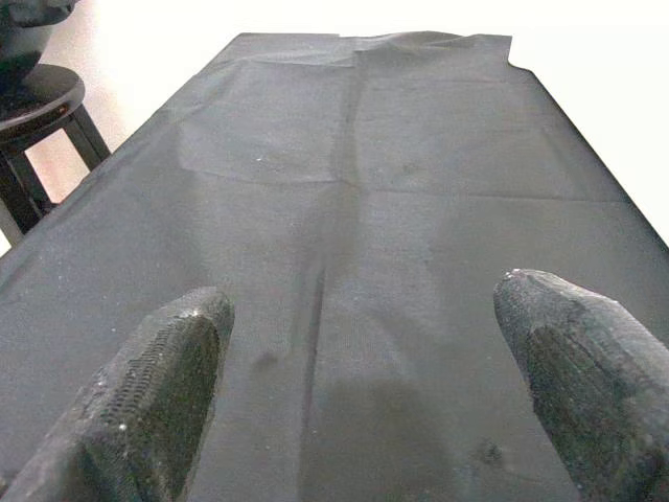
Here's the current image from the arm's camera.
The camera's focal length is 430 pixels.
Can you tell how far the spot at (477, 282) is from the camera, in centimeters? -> About 21.8cm
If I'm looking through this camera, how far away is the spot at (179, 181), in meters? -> About 0.297m
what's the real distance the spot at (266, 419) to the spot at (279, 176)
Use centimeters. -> About 18.2cm
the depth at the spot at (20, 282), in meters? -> About 0.223m
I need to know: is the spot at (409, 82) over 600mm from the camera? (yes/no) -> No
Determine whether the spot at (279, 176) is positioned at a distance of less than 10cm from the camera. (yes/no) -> No
